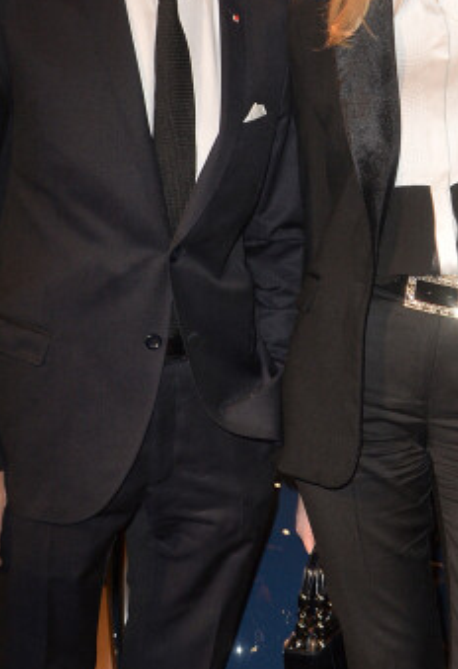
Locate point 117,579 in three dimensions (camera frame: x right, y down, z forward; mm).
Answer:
(-200, 440, 2346)

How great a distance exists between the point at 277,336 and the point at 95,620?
490 millimetres

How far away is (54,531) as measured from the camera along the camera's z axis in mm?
1790

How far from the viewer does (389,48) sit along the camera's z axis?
5.78 feet

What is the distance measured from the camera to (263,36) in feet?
6.20

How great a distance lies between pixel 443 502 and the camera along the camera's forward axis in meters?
1.75

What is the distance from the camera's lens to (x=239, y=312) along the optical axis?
1.86 meters

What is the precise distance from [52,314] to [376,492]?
49 cm

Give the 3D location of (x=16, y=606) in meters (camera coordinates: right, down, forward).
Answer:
(-0.29, 0.38, 1.81)

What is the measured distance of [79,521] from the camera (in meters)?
1.78

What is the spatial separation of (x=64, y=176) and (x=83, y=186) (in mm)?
28

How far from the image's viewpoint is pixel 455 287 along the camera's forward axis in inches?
65.4

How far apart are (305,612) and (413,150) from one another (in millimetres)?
739

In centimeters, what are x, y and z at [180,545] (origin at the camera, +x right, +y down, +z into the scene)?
(-7, 31, 189)

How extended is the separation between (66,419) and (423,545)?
1.73 ft

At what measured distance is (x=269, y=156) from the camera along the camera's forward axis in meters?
1.90

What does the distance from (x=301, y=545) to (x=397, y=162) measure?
776 millimetres

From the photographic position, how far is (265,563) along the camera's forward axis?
218 centimetres
